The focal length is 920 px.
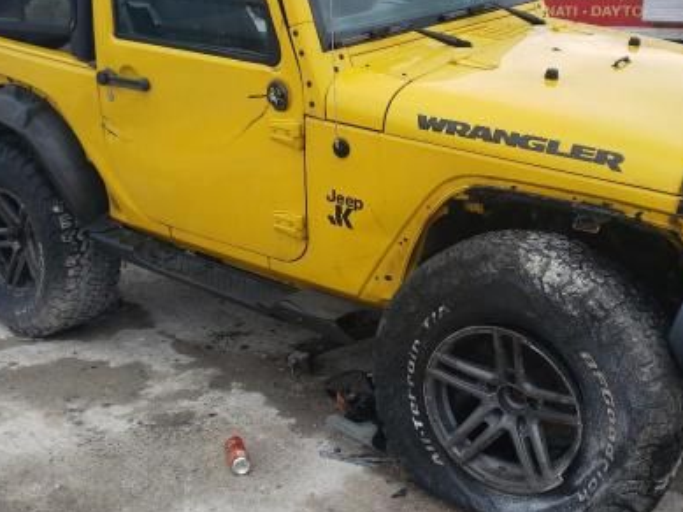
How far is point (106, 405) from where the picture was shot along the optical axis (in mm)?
3999

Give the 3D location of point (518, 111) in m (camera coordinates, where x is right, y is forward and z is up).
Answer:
(0.55, 2.81, 0.45)

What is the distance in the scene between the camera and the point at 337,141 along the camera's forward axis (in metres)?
3.13

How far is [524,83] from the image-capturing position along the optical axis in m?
3.00

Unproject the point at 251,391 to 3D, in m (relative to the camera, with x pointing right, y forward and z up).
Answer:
(-0.39, 4.07, -0.59)

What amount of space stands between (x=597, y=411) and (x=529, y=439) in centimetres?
31

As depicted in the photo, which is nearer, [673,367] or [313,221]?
[673,367]

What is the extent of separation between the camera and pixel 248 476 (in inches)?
135

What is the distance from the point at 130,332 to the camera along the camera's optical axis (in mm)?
4780

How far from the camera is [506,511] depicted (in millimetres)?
2946

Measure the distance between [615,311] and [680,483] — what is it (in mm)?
1000

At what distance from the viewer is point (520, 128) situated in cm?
276

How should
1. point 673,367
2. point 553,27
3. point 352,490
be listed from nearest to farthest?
1. point 673,367
2. point 352,490
3. point 553,27

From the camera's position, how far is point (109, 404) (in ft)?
13.2

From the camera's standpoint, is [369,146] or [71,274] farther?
[71,274]

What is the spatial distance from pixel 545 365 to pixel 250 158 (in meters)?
1.33

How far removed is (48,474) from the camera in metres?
3.48

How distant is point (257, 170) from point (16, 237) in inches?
69.1

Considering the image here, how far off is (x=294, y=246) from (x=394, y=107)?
735mm

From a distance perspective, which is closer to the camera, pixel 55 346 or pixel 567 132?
pixel 567 132

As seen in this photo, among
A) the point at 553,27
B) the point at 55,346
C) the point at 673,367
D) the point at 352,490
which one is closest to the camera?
the point at 673,367

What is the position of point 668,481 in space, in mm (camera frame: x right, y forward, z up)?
(964, 2700, -666)

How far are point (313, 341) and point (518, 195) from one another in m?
1.87
